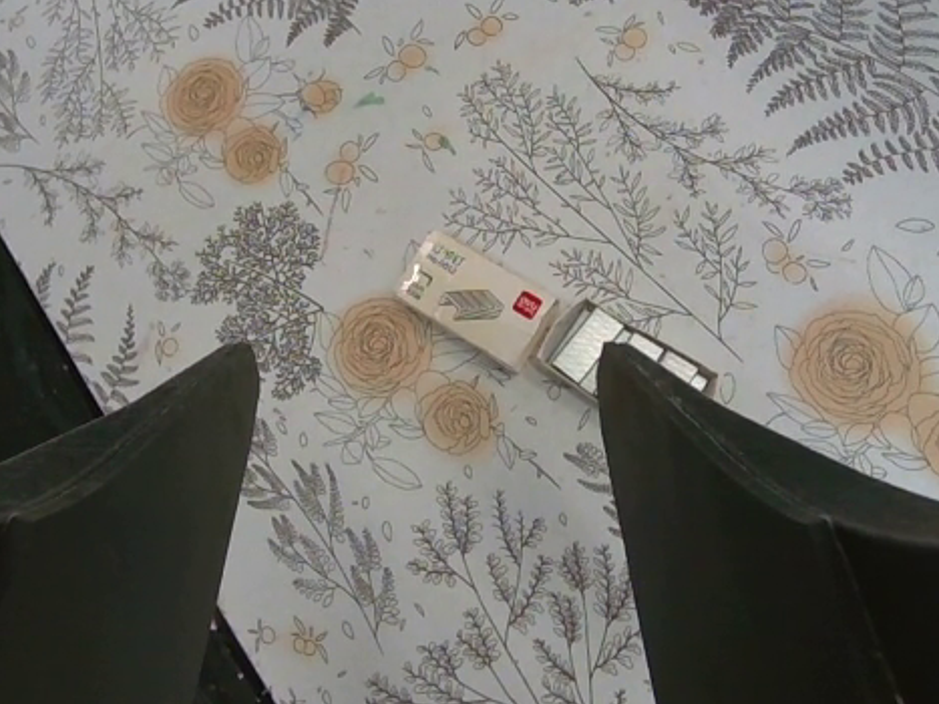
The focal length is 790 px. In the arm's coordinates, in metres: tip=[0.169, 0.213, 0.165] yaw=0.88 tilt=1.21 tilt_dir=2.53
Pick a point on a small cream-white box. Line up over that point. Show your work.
Small cream-white box: pixel (479, 300)
Where the gripper would land: (513, 443)
Offset right in the image ≈ -0.009 m
Offset up in the image ≈ 0.050 m
Image right, in the arm's axes = (cos(yaw), sin(yaw)) = (cos(0.88), sin(0.88)) = (0.637, 0.771)
Image up, in the arm's axes = (-sin(yaw), cos(yaw)) = (-0.771, 0.637)
Move = offset right × image right + offset up × image up = -0.009 × (0.637, 0.771) + 0.050 × (-0.771, 0.637) = (-0.044, 0.025) m
Target = tip + move = (0.169, 0.213) + (-0.044, 0.025) = (0.125, 0.238) m
Length of the move = √((-0.044)² + 0.025²) = 0.051 m
Lined up already (within 0.02 m)? 0.051 ≥ 0.02, so no
